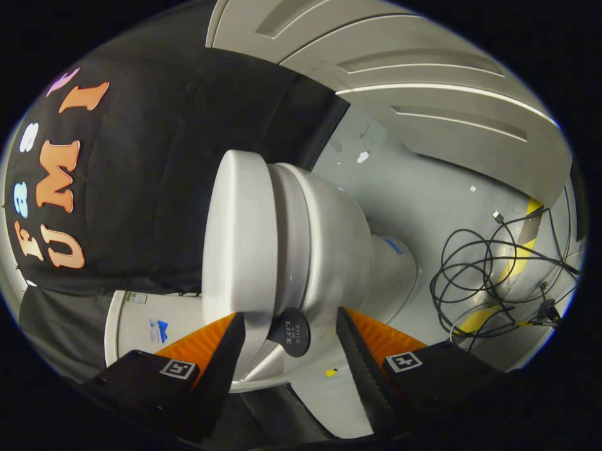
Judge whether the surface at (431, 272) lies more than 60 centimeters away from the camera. nope
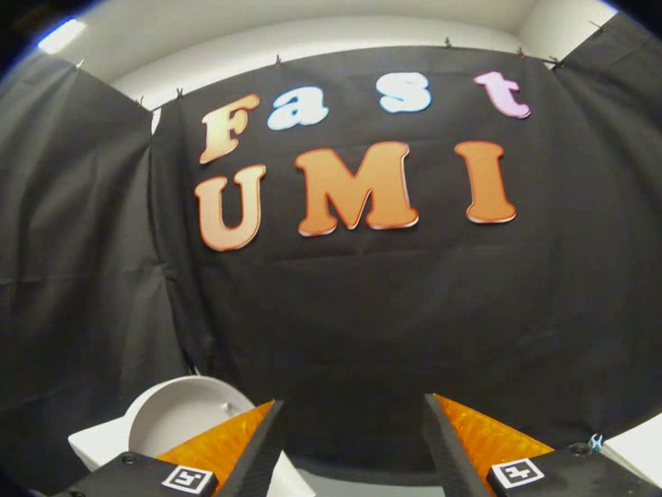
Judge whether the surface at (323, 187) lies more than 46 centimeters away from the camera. yep
